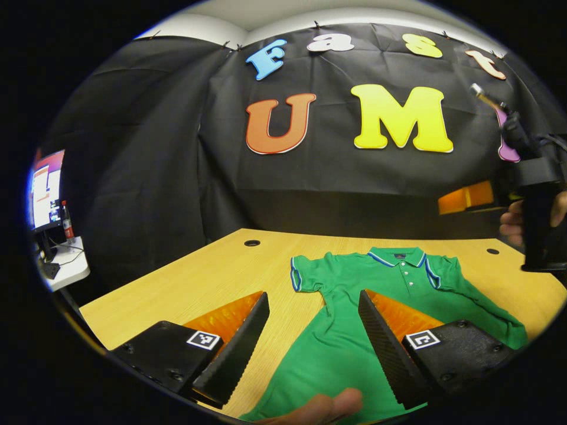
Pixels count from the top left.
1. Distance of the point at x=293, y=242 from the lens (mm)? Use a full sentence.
The point at x=293, y=242 has a depth from the camera of 591 millimeters.
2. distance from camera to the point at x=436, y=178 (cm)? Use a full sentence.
In this image, the depth of the point at x=436, y=178 is roughly 43.7 centimeters.
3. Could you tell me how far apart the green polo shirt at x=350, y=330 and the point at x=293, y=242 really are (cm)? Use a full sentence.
The distance of the green polo shirt at x=350, y=330 from the point at x=293, y=242 is about 39.7 centimeters.
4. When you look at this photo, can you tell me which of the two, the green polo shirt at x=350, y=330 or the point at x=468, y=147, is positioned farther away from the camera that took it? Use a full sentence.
In this photo, of the green polo shirt at x=350, y=330 and the point at x=468, y=147, the more distant one is the point at x=468, y=147.
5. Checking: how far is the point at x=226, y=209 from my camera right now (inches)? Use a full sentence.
The distance between the lens and the point at x=226, y=209 is 31.1 inches.
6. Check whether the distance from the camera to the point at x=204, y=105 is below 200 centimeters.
yes
